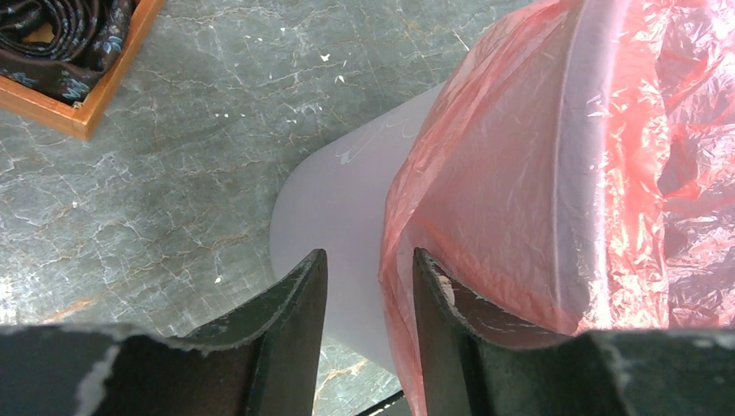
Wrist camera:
Is pixel (575, 287) located more distant from the camera compared to pixel (282, 269)?
no

How far is pixel (174, 56) from where the picture was taken (inches)? Roughly is fine.
11 inches

Please compare pixel (707, 346) and pixel (303, 302) and say which is nearer to the camera.
pixel (707, 346)

Compute the norm of the vector from pixel (159, 178) to pixel (707, 346). Report lengths in inches. Roughly is fine.
12 inches

Give the depth of pixel (151, 54) relative to the camera. Report lengths in inches. Roughly is fine.
11 inches

